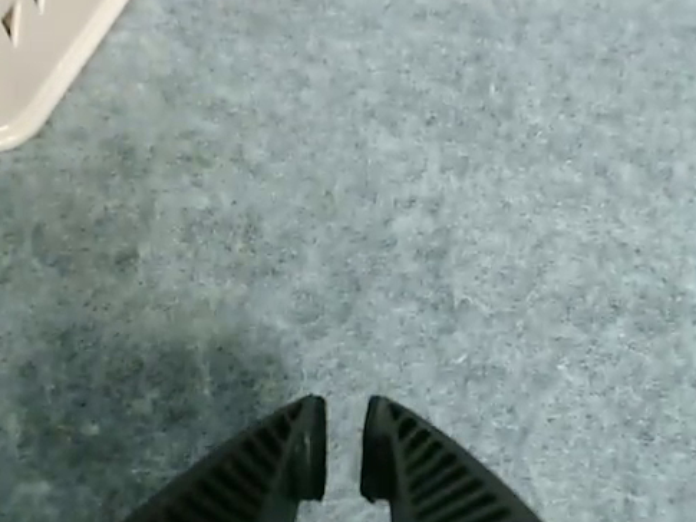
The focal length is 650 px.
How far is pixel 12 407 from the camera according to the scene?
0.584ft

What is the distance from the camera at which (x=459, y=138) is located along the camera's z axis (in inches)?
9.34

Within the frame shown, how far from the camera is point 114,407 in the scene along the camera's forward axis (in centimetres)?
18.0

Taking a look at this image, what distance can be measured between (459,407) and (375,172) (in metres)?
0.086

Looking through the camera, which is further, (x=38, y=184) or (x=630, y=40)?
(x=630, y=40)

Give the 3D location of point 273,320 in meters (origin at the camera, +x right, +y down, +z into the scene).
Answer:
(-0.023, 0.018, 0.196)

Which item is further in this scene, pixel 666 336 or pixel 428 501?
pixel 666 336

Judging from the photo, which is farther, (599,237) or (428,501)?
(599,237)

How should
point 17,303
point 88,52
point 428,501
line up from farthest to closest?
point 88,52
point 17,303
point 428,501

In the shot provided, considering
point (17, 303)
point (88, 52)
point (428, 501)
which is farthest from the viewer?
point (88, 52)

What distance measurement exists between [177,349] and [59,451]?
0.040 meters

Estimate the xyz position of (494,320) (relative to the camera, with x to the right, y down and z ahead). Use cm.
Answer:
(4.7, 1.9, 20.4)

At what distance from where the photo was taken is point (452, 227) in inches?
8.62

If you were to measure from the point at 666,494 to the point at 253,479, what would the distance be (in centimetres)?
13.8

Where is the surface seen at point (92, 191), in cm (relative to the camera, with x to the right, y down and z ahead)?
(-8.2, -2.2, 21.3)

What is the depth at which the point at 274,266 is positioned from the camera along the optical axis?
0.673ft

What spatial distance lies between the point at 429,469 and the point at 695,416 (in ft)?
0.429

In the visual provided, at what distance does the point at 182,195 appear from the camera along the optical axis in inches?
8.45

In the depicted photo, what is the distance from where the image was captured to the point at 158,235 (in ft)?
0.679

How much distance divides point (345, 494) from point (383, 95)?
5.68 inches

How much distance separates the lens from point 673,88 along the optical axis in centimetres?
26.0

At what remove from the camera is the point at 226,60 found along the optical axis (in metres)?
0.246

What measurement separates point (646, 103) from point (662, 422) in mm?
129
